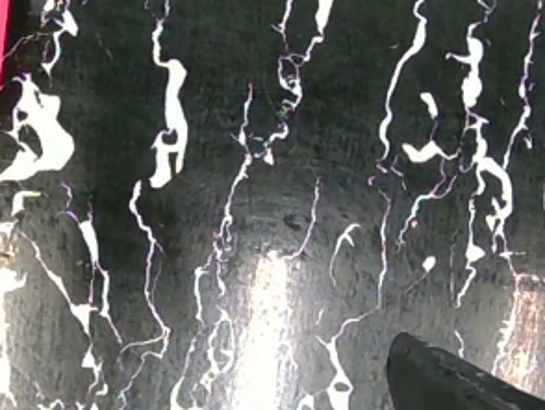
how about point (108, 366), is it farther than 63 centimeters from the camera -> No.
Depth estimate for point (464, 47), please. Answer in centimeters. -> 32.4 centimeters.
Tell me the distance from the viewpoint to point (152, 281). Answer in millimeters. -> 298 millimeters.
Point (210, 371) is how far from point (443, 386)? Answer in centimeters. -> 19.2 centimeters.
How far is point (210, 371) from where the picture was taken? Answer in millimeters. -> 303 millimeters.
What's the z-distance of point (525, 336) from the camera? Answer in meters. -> 0.332 meters.
